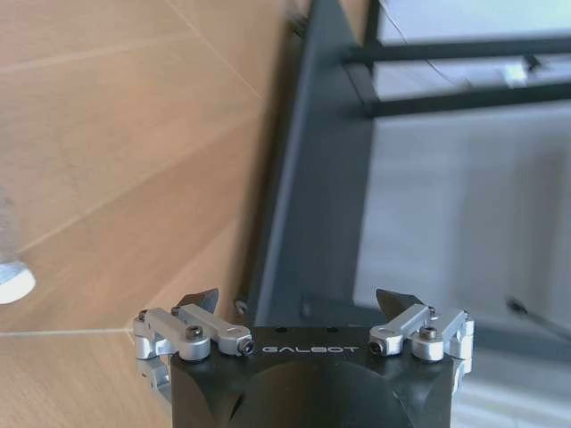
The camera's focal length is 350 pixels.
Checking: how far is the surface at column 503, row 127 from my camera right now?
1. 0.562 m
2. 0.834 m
2
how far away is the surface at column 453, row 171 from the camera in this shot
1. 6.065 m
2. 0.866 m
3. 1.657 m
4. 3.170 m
2
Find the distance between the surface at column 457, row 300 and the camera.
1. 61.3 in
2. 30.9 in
2
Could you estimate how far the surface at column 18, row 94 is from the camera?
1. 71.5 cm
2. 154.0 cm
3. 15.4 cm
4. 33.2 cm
4
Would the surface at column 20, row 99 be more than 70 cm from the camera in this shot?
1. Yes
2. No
2
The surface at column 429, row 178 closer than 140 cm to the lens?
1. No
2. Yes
2
